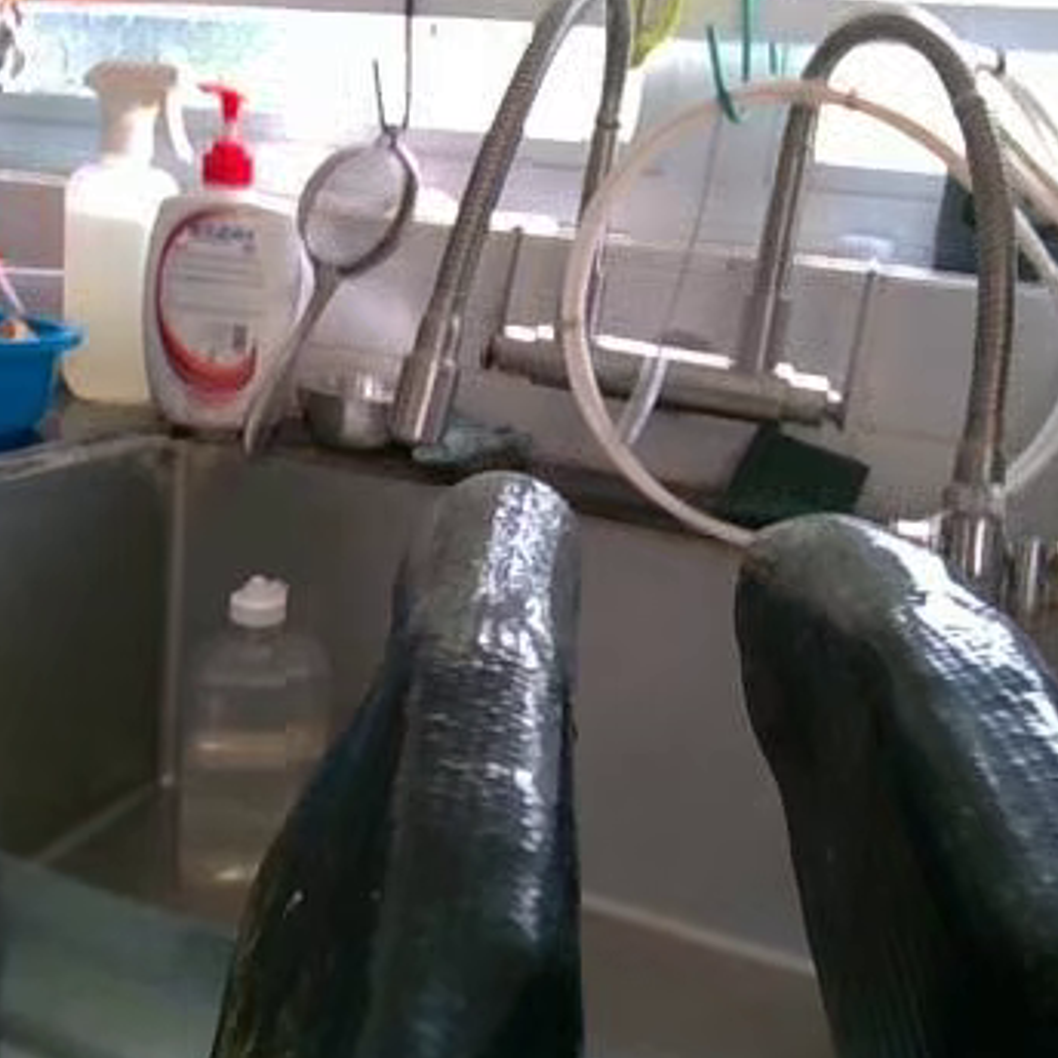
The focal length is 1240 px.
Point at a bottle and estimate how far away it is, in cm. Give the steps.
Pixel: (226, 266)
Endpoints: (215, 427), (241, 139)
Span in the image = √((241 - 215)² + (427 - 139)²) = 289 px
Real span ≈ 15.8 cm
Distance from the camera = focal length · real span / span in the image = 1240 · 15.8 / 289 = 67.8 cm
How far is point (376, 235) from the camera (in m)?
0.679
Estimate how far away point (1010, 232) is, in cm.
45.2
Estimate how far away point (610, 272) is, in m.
0.641
